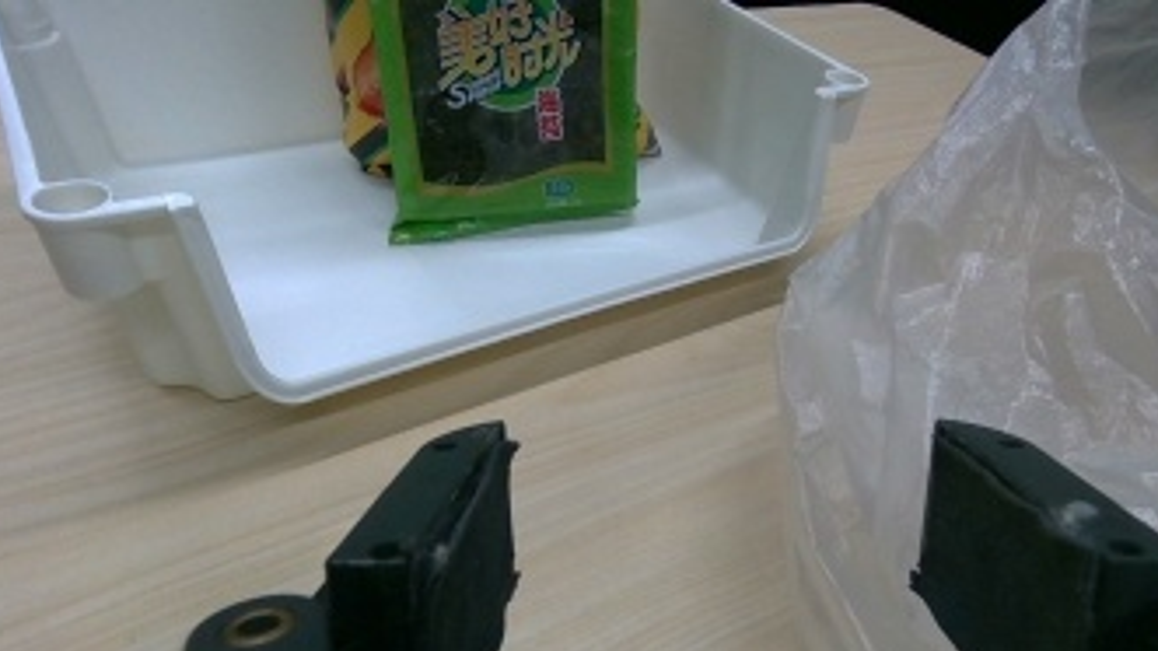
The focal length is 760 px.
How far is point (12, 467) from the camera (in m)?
0.221
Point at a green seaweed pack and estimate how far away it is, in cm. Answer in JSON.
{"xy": [509, 71], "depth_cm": 30.2}
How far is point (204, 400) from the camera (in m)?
0.249
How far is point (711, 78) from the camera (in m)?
0.387
